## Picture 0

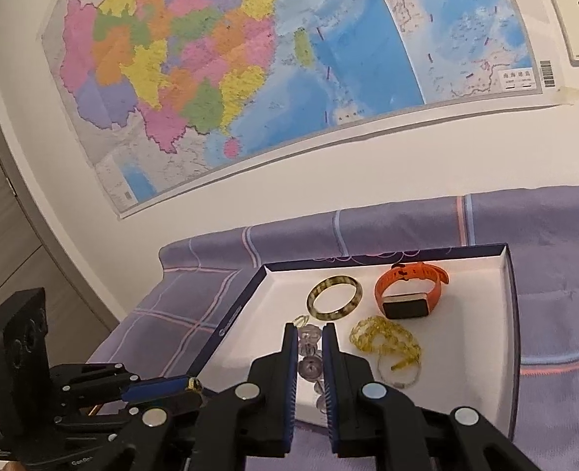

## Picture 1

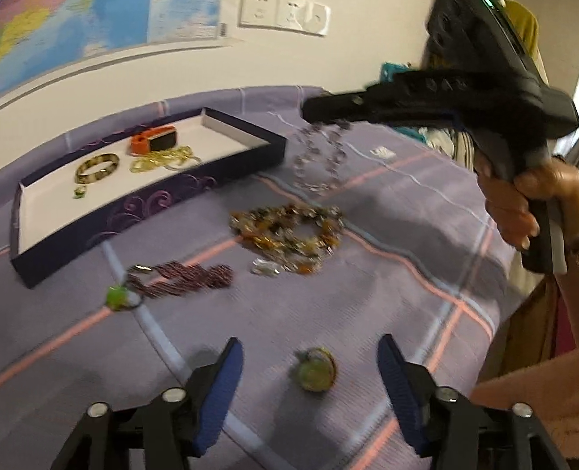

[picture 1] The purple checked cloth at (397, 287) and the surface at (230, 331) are 0.118 m apart.
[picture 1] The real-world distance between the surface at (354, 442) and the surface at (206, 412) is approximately 0.078 m.
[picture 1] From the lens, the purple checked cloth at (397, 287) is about 0.182 m away.
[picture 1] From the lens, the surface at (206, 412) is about 0.067 m away.
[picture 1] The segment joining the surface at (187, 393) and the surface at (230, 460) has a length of 0.053 m.
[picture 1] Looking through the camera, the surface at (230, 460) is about 0.089 m away.
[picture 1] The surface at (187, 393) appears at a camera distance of 0.071 m.
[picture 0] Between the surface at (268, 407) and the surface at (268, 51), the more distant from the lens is the surface at (268, 51).
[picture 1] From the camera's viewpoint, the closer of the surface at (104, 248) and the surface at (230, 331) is the surface at (230, 331).
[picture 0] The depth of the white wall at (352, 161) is 0.364 m.
